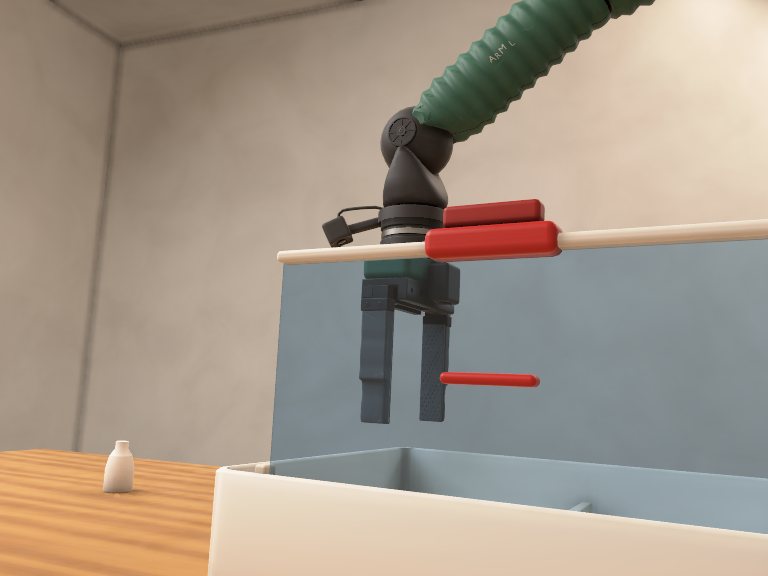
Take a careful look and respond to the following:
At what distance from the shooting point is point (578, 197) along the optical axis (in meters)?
2.555

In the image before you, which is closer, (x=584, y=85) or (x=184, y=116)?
(x=584, y=85)

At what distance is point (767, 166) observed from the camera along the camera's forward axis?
232.9cm

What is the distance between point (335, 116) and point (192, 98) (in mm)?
804

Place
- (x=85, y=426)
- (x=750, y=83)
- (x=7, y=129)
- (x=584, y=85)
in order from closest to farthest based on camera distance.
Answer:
1. (x=750, y=83)
2. (x=584, y=85)
3. (x=7, y=129)
4. (x=85, y=426)

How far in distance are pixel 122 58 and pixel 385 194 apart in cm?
338.1

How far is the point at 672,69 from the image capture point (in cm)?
249.7

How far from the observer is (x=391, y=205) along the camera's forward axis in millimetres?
660

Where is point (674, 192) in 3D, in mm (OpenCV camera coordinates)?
(1025, -337, 2429)

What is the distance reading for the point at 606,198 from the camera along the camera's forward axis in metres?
2.516

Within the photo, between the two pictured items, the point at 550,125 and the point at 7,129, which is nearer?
the point at 550,125

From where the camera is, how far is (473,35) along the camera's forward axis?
9.253 feet

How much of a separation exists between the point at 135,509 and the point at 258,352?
2.217 meters

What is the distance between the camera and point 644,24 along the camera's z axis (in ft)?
8.403

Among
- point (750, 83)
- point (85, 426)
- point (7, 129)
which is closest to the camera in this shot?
point (750, 83)

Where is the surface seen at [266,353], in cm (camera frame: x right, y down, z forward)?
(-50.5, 28.1, 296.0)

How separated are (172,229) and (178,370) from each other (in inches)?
26.34

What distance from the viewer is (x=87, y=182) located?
3362mm

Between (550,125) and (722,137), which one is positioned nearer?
(722,137)

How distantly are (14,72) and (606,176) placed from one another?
2.523 meters

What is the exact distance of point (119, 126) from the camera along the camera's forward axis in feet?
11.459

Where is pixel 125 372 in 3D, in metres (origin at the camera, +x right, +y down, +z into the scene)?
(-1.214, 0.397, 3.235)

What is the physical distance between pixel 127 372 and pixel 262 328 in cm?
75.2
